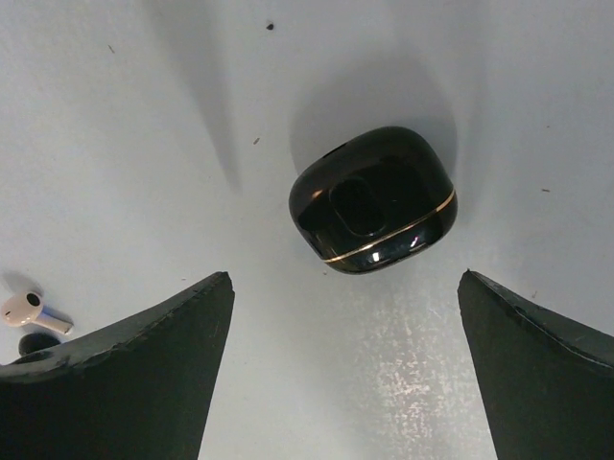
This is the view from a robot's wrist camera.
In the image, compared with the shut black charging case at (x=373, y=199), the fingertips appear lower.
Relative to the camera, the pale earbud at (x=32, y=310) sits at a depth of 20 centimetres.
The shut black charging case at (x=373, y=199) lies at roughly 13 centimetres from the camera.
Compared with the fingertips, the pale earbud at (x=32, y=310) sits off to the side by 15 centimetres to the left.
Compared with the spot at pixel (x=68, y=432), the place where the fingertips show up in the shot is higher.
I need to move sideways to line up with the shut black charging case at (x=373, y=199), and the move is 1 centimetre to the right.
